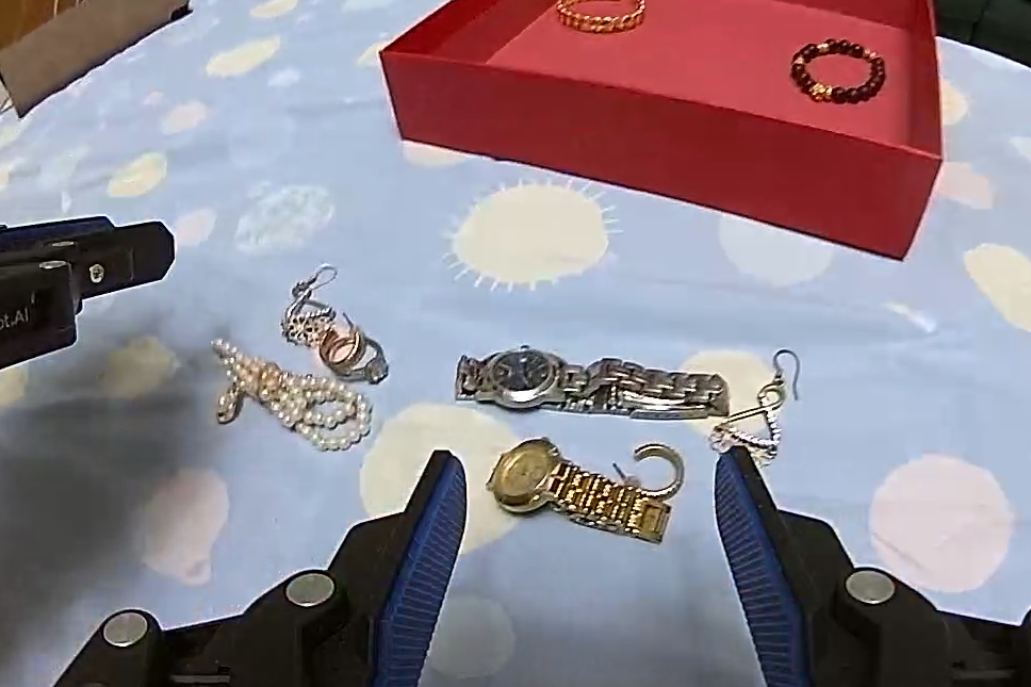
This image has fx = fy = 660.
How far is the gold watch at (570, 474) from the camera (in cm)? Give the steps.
Physical size ≈ 5.1 cm
Edges: (498, 459), (671, 496)
Apparent size = sqrt((671 - 498)^2 + (496 - 459)^2) = 177 px
Distance from the camera = focal length * physical size / apparent size = 660 * 5.1 / 177 = 19.0 cm
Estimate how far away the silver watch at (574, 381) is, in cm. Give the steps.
Physical size ≈ 8.6 cm
Edges: (457, 374), (727, 392)
Apparent size = sqrt((727 - 457)^2 + (392 - 374)^2) = 271 px
Distance from the camera = focal length * physical size / apparent size = 660 * 8.6 / 271 = 20.9 cm
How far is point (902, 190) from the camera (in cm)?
21.5
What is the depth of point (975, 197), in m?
0.261
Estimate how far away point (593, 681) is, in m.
0.145
